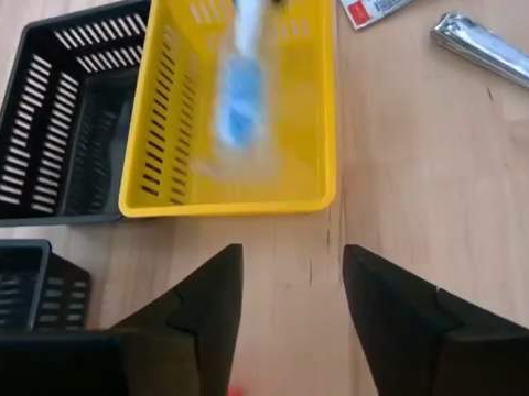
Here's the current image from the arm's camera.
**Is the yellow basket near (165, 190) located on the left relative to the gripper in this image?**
yes

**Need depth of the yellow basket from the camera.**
21.9 centimeters

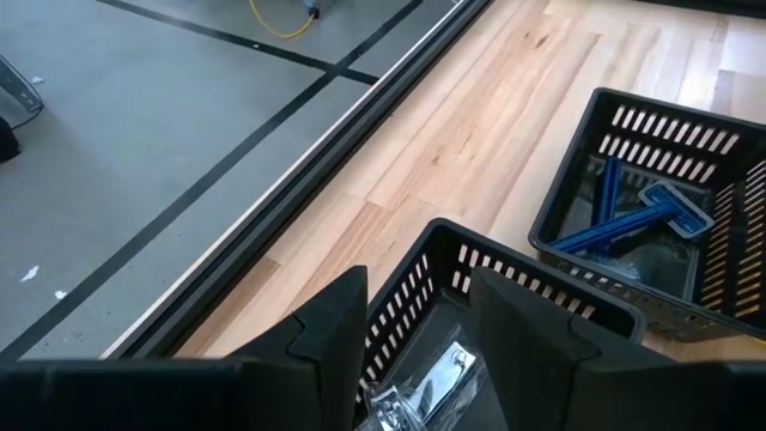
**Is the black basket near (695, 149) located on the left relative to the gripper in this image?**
no

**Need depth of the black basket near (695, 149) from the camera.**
26.7 centimeters

